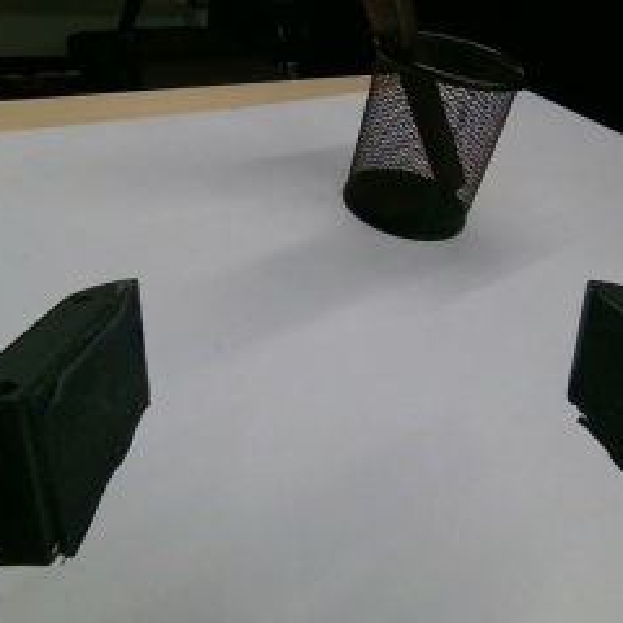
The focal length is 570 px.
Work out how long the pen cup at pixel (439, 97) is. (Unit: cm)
approximately 12.8 centimetres
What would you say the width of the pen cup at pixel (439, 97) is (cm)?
approximately 7.6 centimetres
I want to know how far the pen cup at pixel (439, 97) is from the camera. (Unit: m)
approximately 0.291 metres
